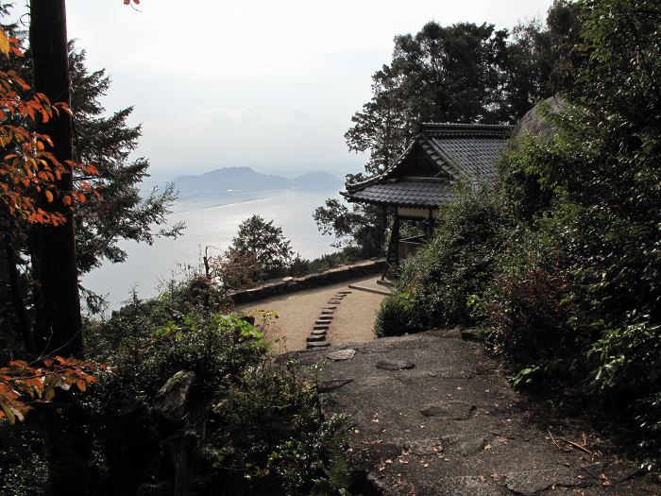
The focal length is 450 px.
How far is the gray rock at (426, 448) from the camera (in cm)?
370.7
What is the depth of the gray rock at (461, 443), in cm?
369.7
